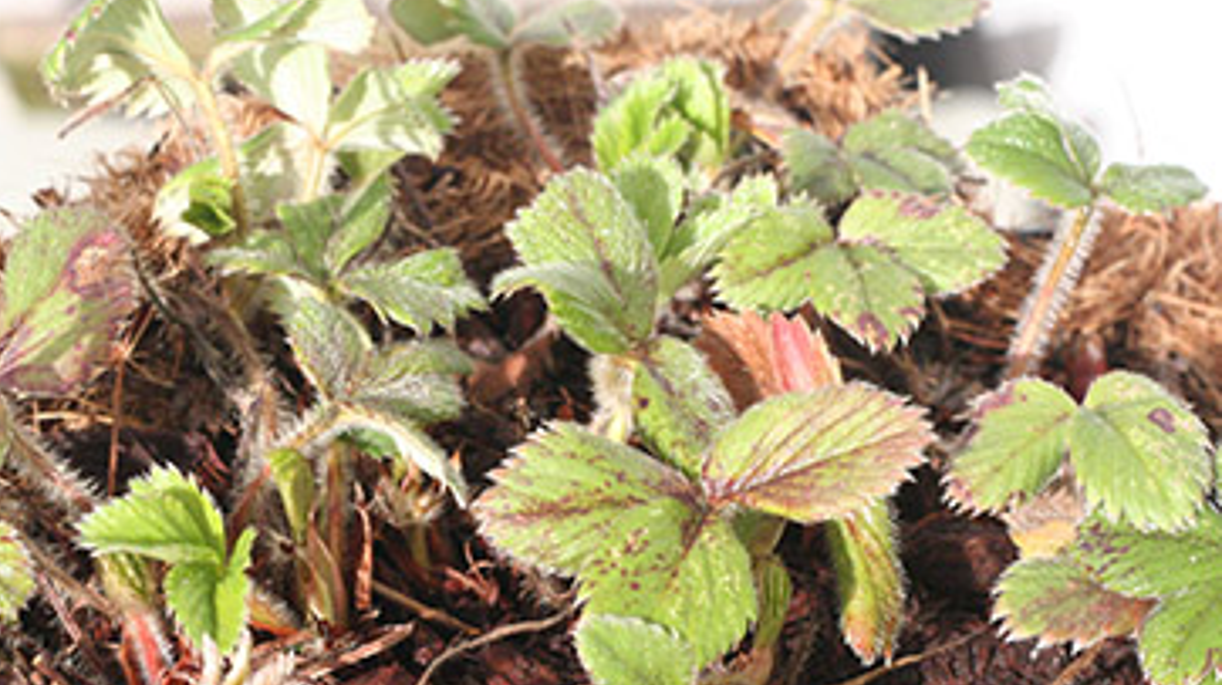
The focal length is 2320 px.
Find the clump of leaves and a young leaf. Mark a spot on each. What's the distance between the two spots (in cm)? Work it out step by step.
Clump of leaves: pixel (686, 453), depth ≈ 39.5 cm
Young leaf: pixel (622, 534), depth ≈ 37.9 cm
Offset in the image plane ≈ 1.8 cm
Depth offset = 39.5 − 37.9 = 1.6 cm
Straight-line distance = √(offset in the image plane² + depth offset²) = √(1.8² + 1.6²) = 2.4 cm
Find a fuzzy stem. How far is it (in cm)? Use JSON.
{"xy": [1051, 288], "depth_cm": 45.3}
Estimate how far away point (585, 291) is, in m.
0.394
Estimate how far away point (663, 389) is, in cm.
40.0
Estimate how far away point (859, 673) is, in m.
0.427
